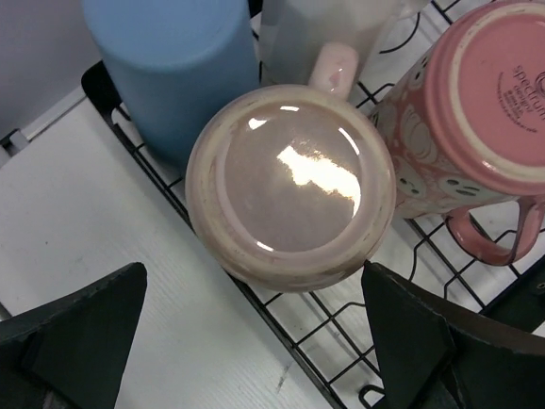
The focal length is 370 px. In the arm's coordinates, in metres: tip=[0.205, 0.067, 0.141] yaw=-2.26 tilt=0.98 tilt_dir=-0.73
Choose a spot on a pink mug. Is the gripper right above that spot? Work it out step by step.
Pink mug: at (491, 104)
Where the gripper would land: (250, 289)
Error right in the picture ≈ 0.095 m
Error up in the picture ≈ 0.073 m
Picture right, in the arm's axes = (cos(yaw), sin(yaw)) = (cos(-2.26), sin(-2.26)) = (-0.636, -0.772)
Picture up, in the arm's axes = (-sin(yaw), cos(yaw)) = (0.772, -0.636)
Move = error right × picture right + error up × picture up = 0.095 × (-0.636, -0.772) + 0.073 × (0.772, -0.636) = (-0.004, -0.120) m
New position = tip + move = (0.205, 0.067) + (-0.004, -0.120) = (0.201, -0.053) m
Distance to move = √((-0.004)² + (-0.120)²) = 0.120 m
Lined up (within 0.02 m)? 0.120 ≥ 0.02, so no
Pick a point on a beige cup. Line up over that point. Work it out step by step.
Beige cup: at (291, 184)
Where the gripper would land: (250, 289)
Error right in the picture ≈ 0.015 m
Error up in the picture ≈ 0.038 m
Picture right, in the arm's axes = (cos(yaw), sin(yaw)) = (cos(-2.26), sin(-2.26)) = (-0.636, -0.772)
Picture up, in the arm's axes = (-sin(yaw), cos(yaw)) = (0.772, -0.636)
Move = error right × picture right + error up × picture up = 0.015 × (-0.636, -0.772) + 0.038 × (0.772, -0.636) = (0.020, -0.036) m
New position = tip + move = (0.205, 0.067) + (0.020, -0.036) = (0.225, 0.031) m
Distance to move = √(0.020² + (-0.036)²) = 0.041 m
Already lined up (within 0.02 m)? 0.041 ≥ 0.02, so no
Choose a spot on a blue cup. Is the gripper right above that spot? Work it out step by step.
Blue cup: at (175, 66)
Where the gripper would land: (250, 289)
Error right in the picture ≈ -0.027 m
Error up in the picture ≈ 0.076 m
Picture right, in the arm's axes = (cos(yaw), sin(yaw)) = (cos(-2.26), sin(-2.26)) = (-0.636, -0.772)
Picture up, in the arm's axes = (-sin(yaw), cos(yaw)) = (0.772, -0.636)
Move = error right × picture right + error up × picture up = -0.027 × (-0.636, -0.772) + 0.076 × (0.772, -0.636) = (0.076, -0.027) m
New position = tip + move = (0.205, 0.067) + (0.076, -0.027) = (0.281, 0.040) m
Distance to move = √(0.076² + (-0.027)²) = 0.081 m
Lined up (within 0.02 m)? 0.081 ≥ 0.02, so no
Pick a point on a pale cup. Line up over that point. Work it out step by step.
Pale cup: at (312, 28)
Where the gripper would land: (250, 289)
Error right in the picture ≈ 0.032 m
Error up in the picture ≈ 0.134 m
Picture right, in the arm's axes = (cos(yaw), sin(yaw)) = (cos(-2.26), sin(-2.26)) = (-0.636, -0.772)
Picture up, in the arm's axes = (-sin(yaw), cos(yaw)) = (0.772, -0.636)
Move = error right × picture right + error up × picture up = 0.032 × (-0.636, -0.772) + 0.134 × (0.772, -0.636) = (0.083, -0.110) m
New position = tip + move = (0.205, 0.067) + (0.083, -0.110) = (0.288, -0.043) m
Distance to move = √(0.083² + (-0.110)²) = 0.138 m
Already lined up (within 0.02 m)? 0.138 ≥ 0.02, so no
